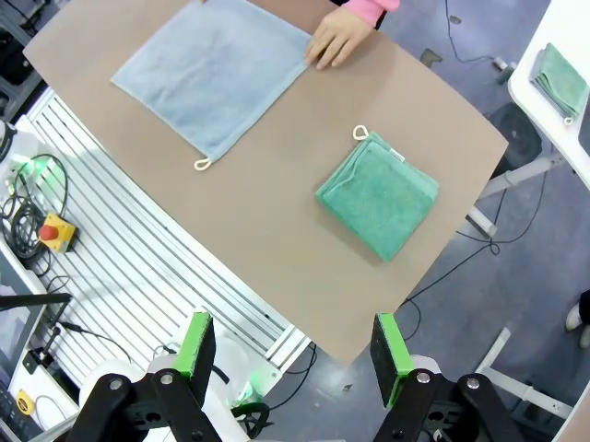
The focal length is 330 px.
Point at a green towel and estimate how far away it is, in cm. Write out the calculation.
Location: (380, 195)
Edges: (343, 162), (416, 226)
Apparent span = sqrt((416 - 343)**2 + (226 - 162)**2) = 97 px
Real span ~ 17.6 cm
Depth = focal length * real span / apparent span = 330 * 17.6 / 97 = 59.9 cm
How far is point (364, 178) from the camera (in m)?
0.590
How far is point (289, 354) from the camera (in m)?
0.701
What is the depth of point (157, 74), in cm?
62.6
